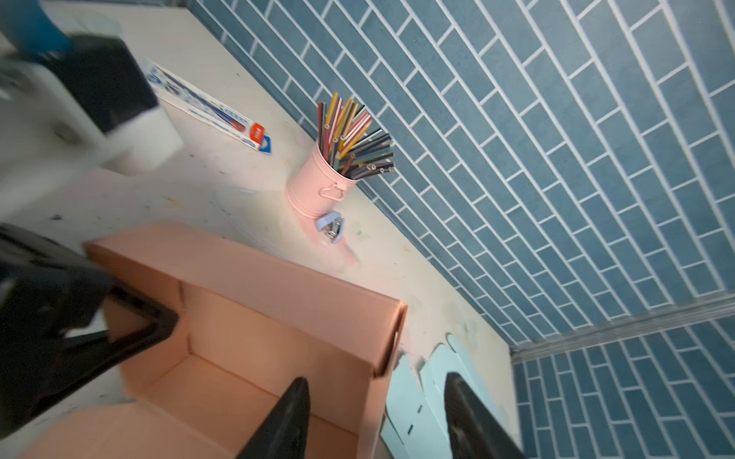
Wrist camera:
[request] Down or up: in the picture, where is the pink cup compared with the box at 243,346?
[reply] up
[request] Which lateral direction decreases the gripper's distance from the pink cup?
[reply] left
[request] Toward which side of the photo does the box at 243,346 have to be moved to sit in line with the gripper?
[reply] right
